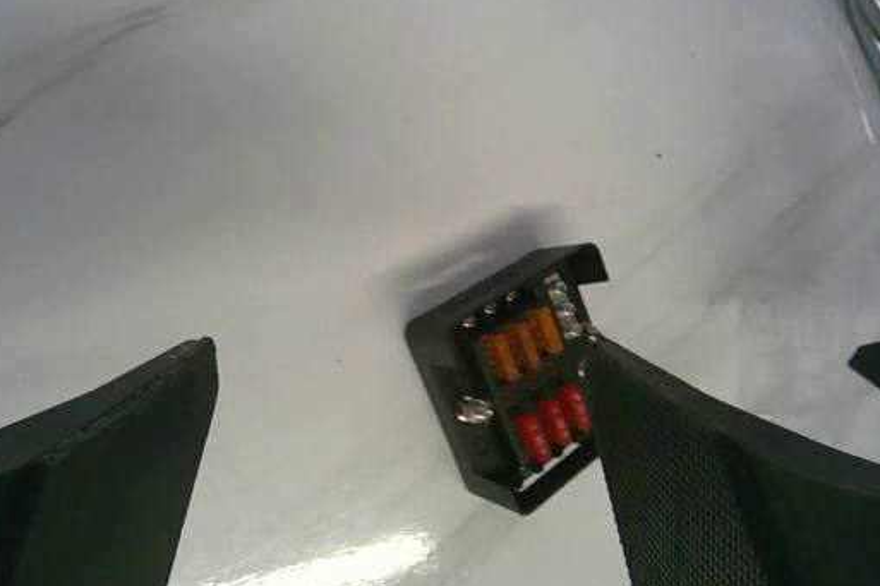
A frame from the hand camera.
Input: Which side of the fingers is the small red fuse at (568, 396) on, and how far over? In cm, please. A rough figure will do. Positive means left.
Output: -8
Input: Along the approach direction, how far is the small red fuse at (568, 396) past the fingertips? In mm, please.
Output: 56
